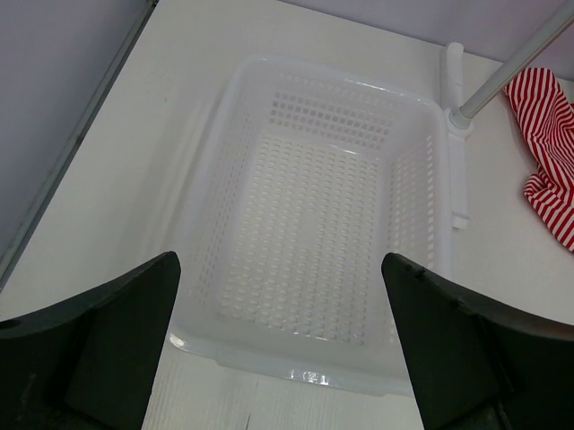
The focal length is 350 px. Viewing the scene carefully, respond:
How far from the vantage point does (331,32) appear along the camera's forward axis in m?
0.62

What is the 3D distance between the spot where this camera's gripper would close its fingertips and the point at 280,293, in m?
0.27

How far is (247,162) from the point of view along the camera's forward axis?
0.47 meters

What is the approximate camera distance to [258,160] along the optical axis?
0.48 m

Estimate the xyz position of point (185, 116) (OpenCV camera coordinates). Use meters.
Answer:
(-0.146, -0.145, 0.492)

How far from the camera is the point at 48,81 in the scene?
0.43 m

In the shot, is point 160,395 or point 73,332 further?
point 160,395

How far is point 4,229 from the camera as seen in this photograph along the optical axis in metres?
0.41

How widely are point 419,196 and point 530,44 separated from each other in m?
0.22

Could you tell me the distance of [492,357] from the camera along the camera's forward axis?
0.07 metres

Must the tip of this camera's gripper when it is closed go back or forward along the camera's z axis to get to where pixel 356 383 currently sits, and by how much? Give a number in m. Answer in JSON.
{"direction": "forward", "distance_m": 0.136}

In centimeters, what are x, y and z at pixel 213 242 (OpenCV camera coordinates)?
(-8.2, 2.6, 38.3)

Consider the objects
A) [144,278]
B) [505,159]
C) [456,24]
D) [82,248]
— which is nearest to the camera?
[144,278]

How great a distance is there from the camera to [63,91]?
0.46 m

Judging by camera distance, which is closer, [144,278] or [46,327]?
[46,327]

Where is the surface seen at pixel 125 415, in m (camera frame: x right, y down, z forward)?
(-0.047, 0.057, 0.100)

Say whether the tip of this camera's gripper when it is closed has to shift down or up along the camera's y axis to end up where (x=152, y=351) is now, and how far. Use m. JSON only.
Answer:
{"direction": "down", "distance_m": 0.026}

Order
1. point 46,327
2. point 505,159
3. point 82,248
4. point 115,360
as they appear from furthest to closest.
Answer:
point 505,159 > point 82,248 > point 115,360 > point 46,327

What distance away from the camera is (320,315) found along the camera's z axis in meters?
0.40

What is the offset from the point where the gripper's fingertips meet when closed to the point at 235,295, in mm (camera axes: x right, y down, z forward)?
(-58, 68, 249)

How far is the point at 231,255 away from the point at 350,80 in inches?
10.16

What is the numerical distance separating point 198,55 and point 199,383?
18.47 inches

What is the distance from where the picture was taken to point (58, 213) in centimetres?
40.7

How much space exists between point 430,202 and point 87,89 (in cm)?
49.8

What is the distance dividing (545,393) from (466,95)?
2.150 ft

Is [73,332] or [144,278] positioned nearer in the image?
[73,332]

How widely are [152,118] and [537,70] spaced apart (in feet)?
2.05
